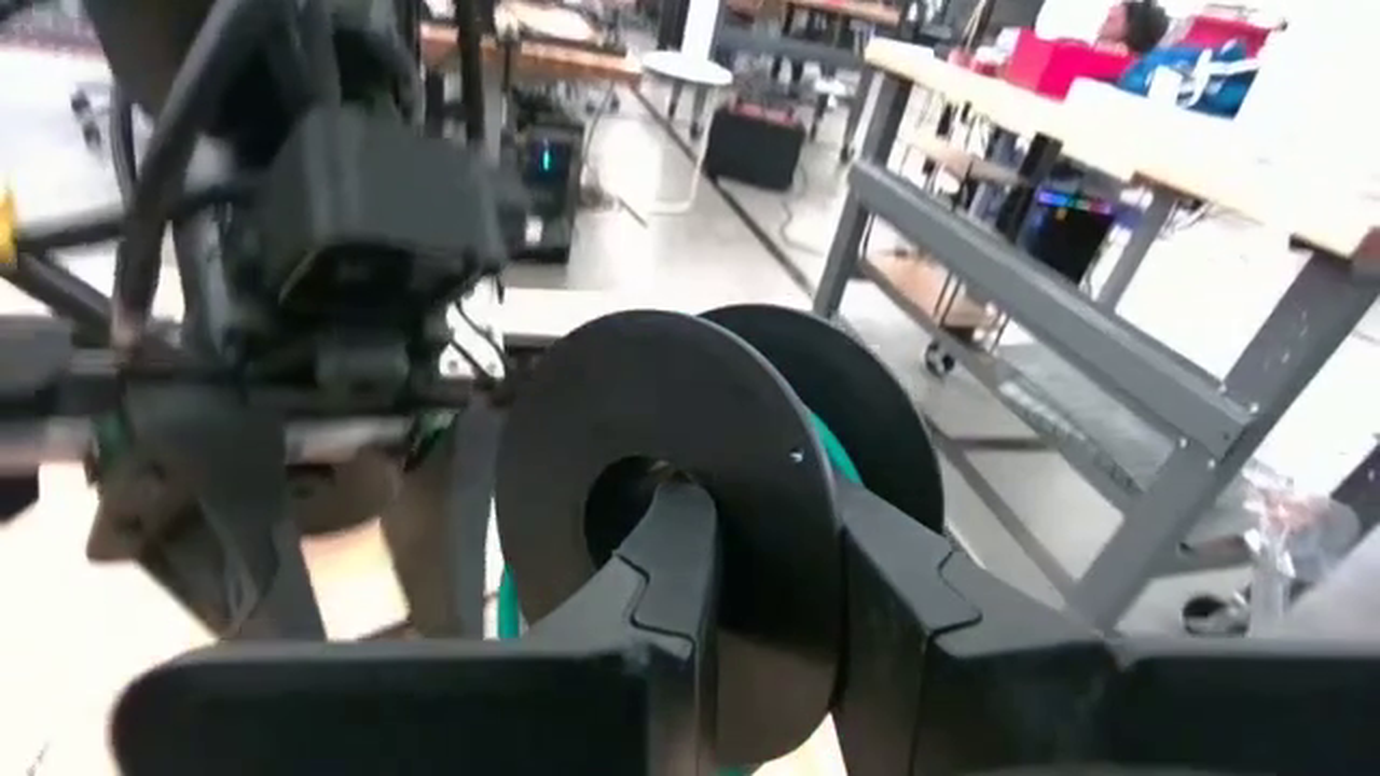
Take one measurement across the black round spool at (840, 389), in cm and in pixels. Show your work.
Real size ≈ 4.5 cm
Opposite edges: (759, 304), (943, 498)
Apparent size = √((943 - 759)² + (498 - 304)²) = 267 px
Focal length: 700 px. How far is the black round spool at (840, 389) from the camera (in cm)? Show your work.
Depth = focal length × real size / apparent size = 700 × 4.5 / 267 = 11.8 cm
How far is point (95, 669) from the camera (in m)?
0.32
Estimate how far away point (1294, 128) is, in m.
0.97
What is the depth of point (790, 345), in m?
0.12
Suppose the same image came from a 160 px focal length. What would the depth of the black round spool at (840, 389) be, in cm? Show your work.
Depth = focal length × real size / apparent size = 160 × 4.5 / 267 = 2.7 cm
